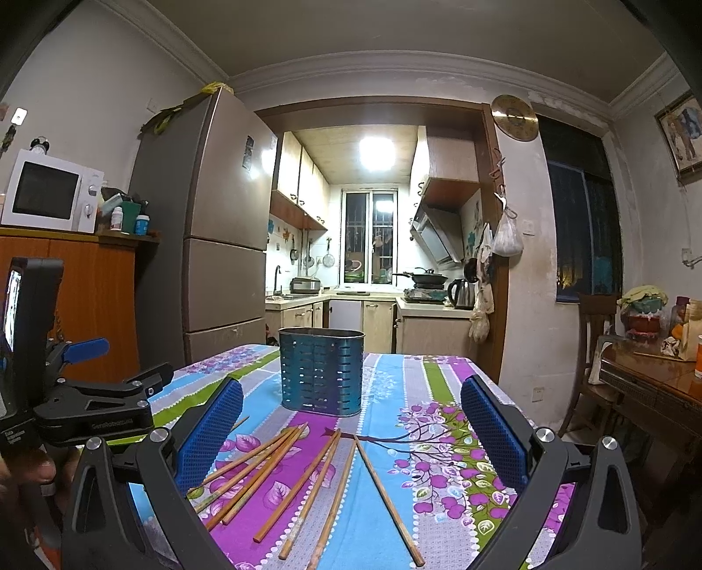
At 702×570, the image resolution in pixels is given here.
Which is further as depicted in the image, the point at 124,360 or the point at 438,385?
the point at 124,360

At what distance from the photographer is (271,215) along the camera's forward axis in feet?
8.88

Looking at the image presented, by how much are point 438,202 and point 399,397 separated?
2016mm

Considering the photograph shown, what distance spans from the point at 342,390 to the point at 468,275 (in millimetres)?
1303

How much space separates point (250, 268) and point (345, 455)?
1.09 m

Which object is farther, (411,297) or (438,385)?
(411,297)

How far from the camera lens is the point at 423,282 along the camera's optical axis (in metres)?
2.27

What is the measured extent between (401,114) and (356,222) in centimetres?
224.9

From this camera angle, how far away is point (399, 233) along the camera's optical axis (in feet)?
11.77

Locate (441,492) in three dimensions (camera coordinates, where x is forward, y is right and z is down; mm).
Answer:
(226, 100, 210)

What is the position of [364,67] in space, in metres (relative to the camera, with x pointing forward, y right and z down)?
(1.314, 0.102, -1.546)

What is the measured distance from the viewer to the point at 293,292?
130.18 inches

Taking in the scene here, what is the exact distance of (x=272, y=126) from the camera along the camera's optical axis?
5.296 ft

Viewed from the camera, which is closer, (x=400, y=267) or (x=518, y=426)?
(x=518, y=426)

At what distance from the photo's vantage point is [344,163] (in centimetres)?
287.9

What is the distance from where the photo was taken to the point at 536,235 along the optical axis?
4.112 feet

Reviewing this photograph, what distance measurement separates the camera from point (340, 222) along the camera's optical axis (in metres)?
3.64

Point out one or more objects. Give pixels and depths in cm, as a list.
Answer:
- chopsticks (307, 474): 26.3 cm
- holder (321, 371): 43.0 cm
